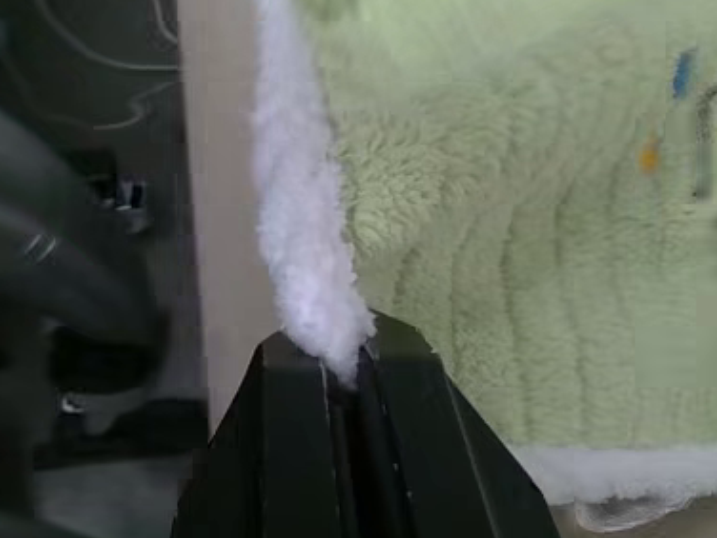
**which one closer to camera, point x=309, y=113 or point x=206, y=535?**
Point x=206, y=535.

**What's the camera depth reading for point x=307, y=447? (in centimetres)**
~6.6cm.

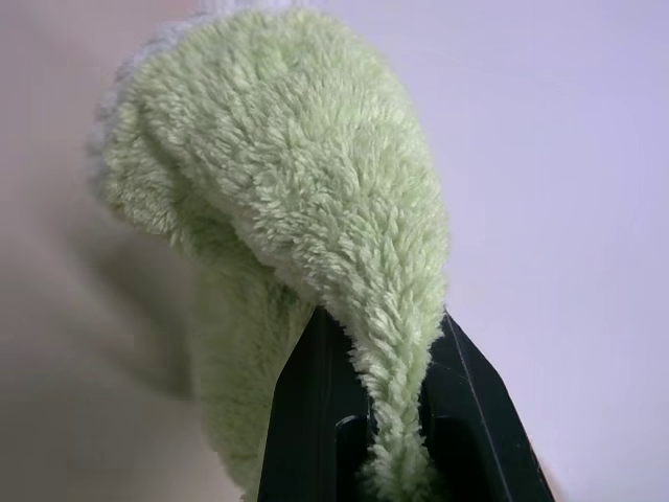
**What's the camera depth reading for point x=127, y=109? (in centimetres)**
~7.7cm.

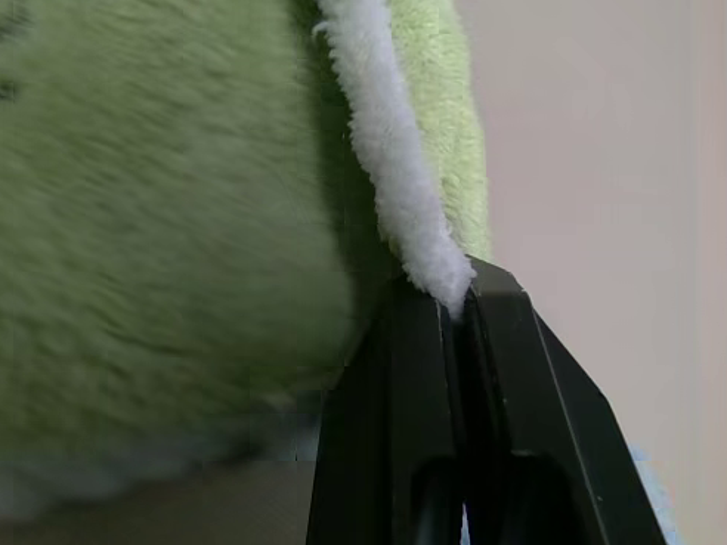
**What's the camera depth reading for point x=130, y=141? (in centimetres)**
~7.0cm.

